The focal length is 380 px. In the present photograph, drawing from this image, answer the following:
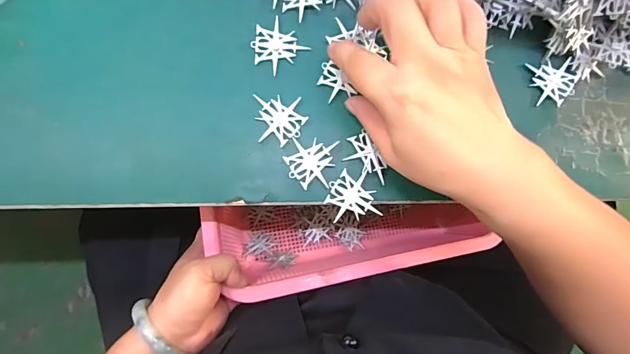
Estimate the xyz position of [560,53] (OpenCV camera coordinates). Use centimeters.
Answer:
(18.6, -9.4, 27.7)

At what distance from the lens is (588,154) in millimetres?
286

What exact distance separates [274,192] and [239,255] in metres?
0.160

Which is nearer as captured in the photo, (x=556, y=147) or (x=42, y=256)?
(x=556, y=147)

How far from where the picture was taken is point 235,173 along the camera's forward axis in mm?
268

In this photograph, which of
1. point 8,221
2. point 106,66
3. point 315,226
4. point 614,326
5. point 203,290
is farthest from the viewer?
point 8,221

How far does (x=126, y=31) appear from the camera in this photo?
0.893 feet

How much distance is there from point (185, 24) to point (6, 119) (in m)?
0.133

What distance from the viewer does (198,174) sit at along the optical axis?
0.268 m

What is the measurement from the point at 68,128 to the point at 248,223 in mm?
203

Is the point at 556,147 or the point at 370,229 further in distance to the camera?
the point at 370,229

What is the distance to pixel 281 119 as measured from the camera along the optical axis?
0.270m

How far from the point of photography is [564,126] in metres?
0.287

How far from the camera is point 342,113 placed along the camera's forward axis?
27.3cm

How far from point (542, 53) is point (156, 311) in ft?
1.171

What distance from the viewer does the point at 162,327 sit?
295mm

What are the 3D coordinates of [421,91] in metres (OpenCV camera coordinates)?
(0.058, -0.046, 0.201)

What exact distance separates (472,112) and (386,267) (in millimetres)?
192

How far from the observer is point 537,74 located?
0.283m

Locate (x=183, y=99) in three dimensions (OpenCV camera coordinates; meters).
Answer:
(-0.092, -0.054, 0.271)

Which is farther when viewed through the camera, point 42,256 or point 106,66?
point 42,256

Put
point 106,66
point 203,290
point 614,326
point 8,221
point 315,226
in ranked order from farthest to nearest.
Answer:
point 8,221 → point 315,226 → point 203,290 → point 106,66 → point 614,326

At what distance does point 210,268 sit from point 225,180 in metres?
0.084
